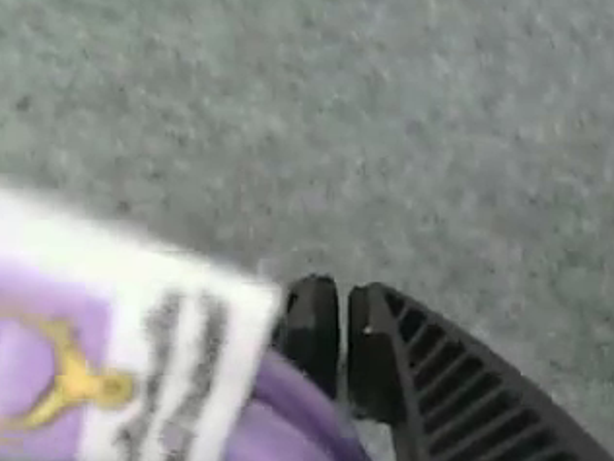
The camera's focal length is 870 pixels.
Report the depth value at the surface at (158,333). 8.9 centimeters
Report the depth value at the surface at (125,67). 33.5 centimeters
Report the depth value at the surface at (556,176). 32.6 centimeters
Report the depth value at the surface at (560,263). 31.6 centimeters
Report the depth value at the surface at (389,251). 31.7 centimeters
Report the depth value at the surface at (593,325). 31.0 centimeters
